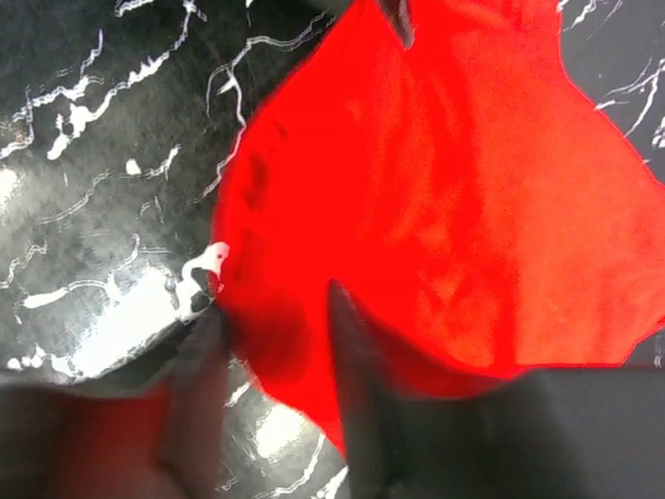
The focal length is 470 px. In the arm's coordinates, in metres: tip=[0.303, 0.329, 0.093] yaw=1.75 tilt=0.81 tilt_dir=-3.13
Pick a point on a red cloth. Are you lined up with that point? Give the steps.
Red cloth: at (441, 176)
Spot straight below the gripper: (254, 259)
Offset right in the image ≈ 0.087 m
Offset up in the image ≈ 0.038 m
Image right, in the arm's axes = (cos(yaw), sin(yaw)) = (cos(1.75), sin(1.75)) = (-0.178, 0.984)
Image up, in the arm's axes = (-sin(yaw), cos(yaw)) = (-0.984, -0.178)
Move = offset right * image right + offset up * image up = 0.087 * (-0.178, 0.984) + 0.038 * (-0.984, -0.178) = (-0.053, 0.079) m
Goal = tip + move = (0.303, 0.329) + (-0.053, 0.079) = (0.250, 0.408) m
Distance to move = sqrt((-0.053)^2 + 0.079^2) = 0.095 m
Lined up (within 0.02 m)? 0.095 >= 0.02, so no
